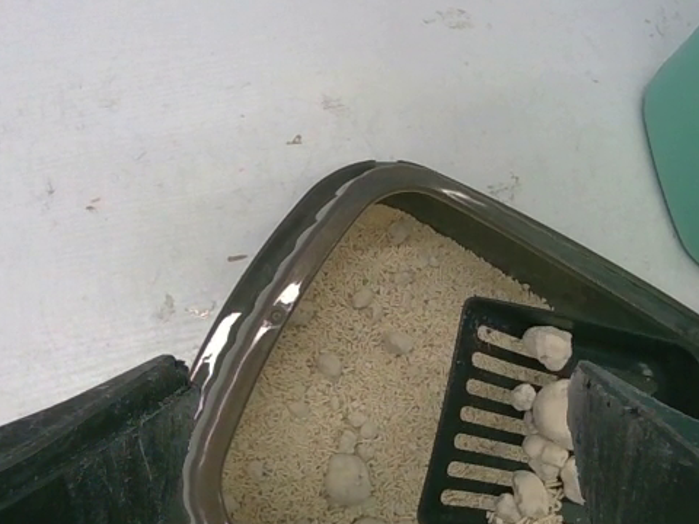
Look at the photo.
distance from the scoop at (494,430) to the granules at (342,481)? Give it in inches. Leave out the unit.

5.8

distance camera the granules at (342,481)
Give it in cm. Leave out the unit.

36.9

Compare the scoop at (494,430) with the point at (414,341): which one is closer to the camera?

scoop at (494,430)

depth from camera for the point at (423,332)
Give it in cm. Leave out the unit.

40.3

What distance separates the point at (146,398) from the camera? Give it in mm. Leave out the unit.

124

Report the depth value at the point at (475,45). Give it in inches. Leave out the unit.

18.9

